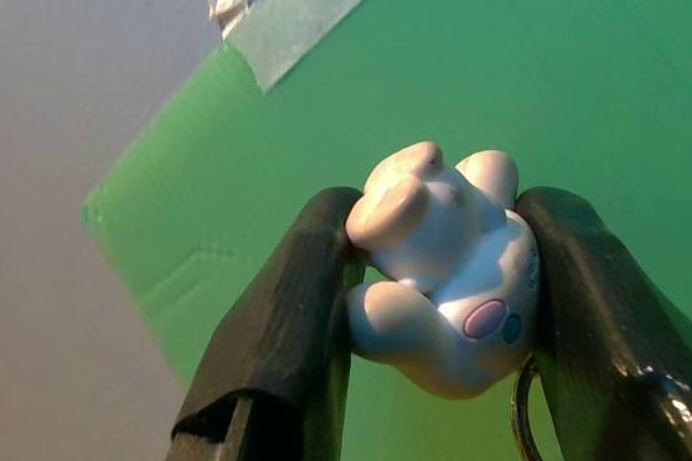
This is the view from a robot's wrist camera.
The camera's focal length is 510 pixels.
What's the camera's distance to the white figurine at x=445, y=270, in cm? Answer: I'd estimate 7.7 cm.
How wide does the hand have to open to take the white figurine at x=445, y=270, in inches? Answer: About 1.0 in across.
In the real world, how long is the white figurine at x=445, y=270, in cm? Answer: I'd say 3.6 cm.
